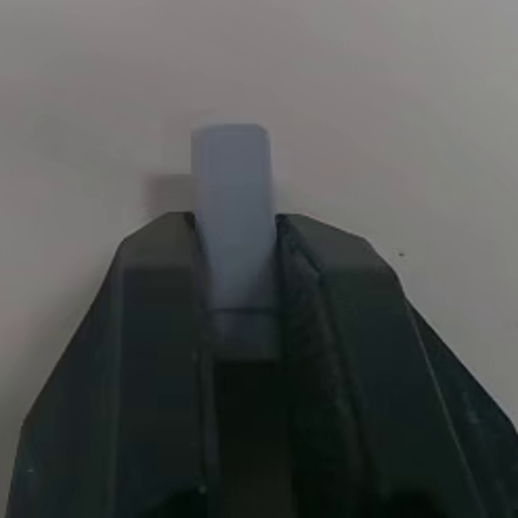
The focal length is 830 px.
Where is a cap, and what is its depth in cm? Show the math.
Position in the image: (235, 198)
Endpoints: (229, 127), (244, 359)
Apparent size = sqrt((244 - 229)**2 + (359 - 127)**2) = 232 px
Physical size ~ 2.7 cm
Depth = focal length * physical size / apparent size = 830 * 2.7 / 232 = 9.7 cm
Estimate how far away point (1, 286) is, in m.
0.101
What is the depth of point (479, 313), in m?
0.098
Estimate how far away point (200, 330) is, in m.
0.071
